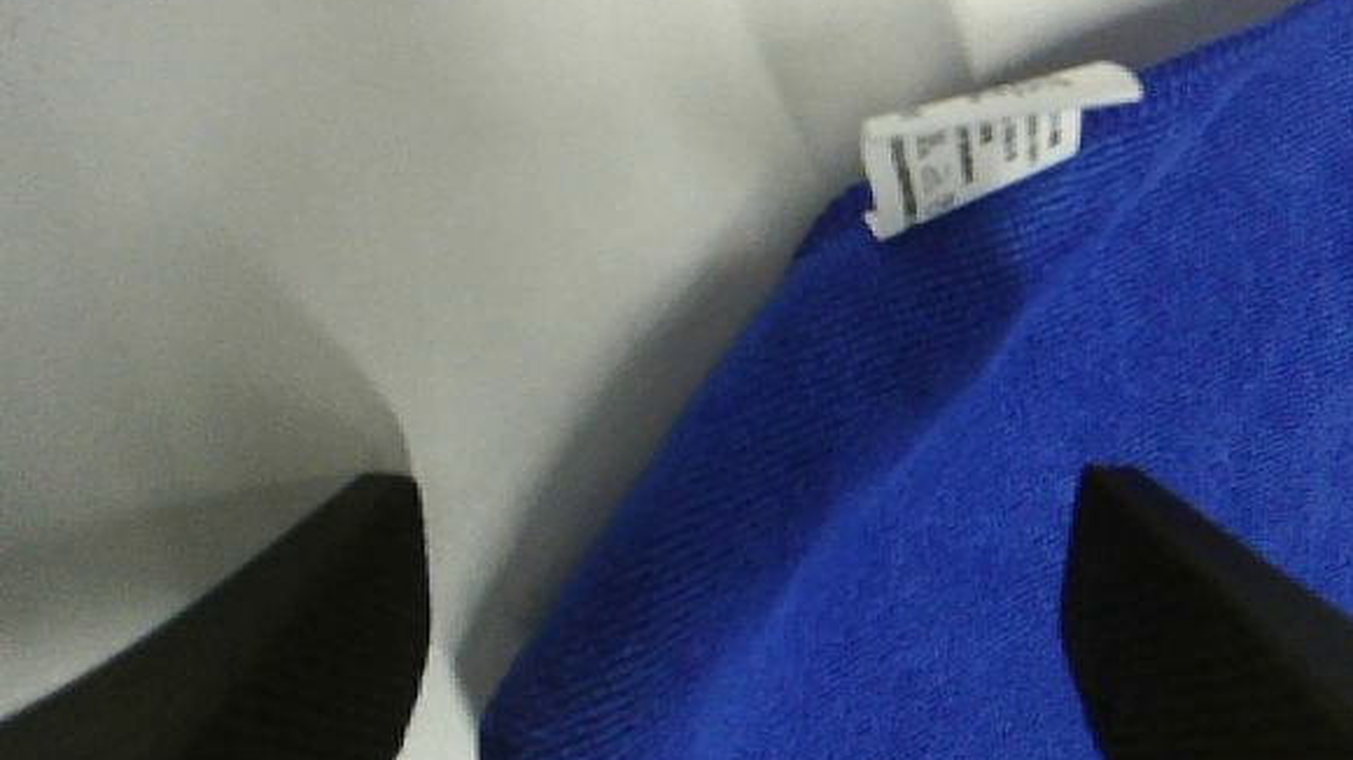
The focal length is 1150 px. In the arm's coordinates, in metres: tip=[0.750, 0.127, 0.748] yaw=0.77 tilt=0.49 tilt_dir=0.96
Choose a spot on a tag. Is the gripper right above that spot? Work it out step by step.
Tag: at (992, 141)
Spot straight below the gripper: (720, 533)
Gap right in the image: about 0.028 m
Gap up in the image: about 0.042 m
Image right, in the arm's axes = (cos(yaw), sin(yaw)) = (cos(0.77), sin(0.77)) = (0.718, 0.696)
Image up, in the arm's axes = (-sin(yaw), cos(yaw)) = (-0.696, 0.718)
Move = gap right * image right + gap up * image up = 0.028 * (0.718, 0.696) + 0.042 * (-0.696, 0.718) = (-0.009, 0.050) m
Goal = tip + move = (0.750, 0.127) + (-0.009, 0.050) = (0.741, 0.177) m
Length of the move = sqrt((-0.009)^2 + 0.050^2) = 0.051 m
Lined up (within 0.02 m)? 0.051 >= 0.02, so no
